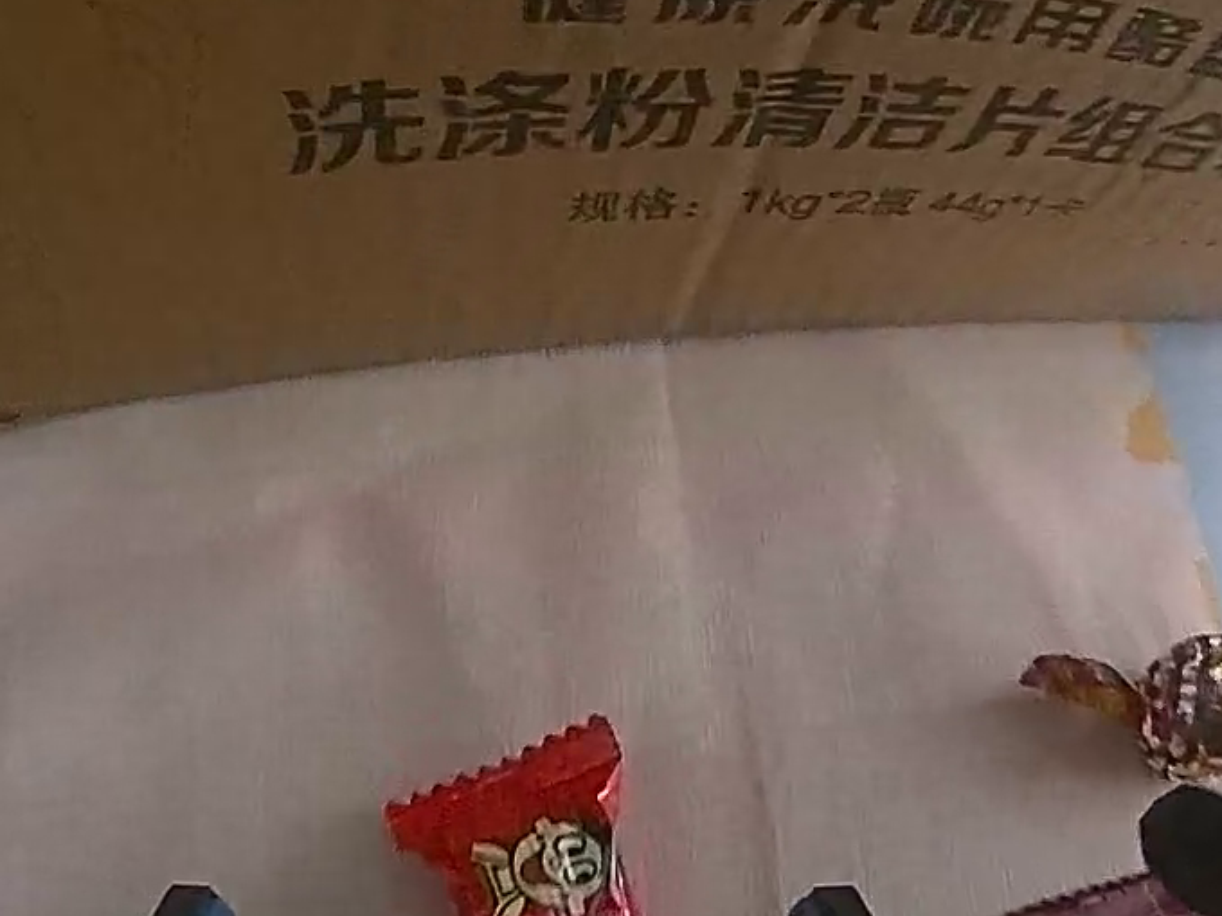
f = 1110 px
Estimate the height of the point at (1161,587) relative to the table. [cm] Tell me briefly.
Its height is 0.0 cm.
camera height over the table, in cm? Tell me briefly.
It's 13.5 cm up.
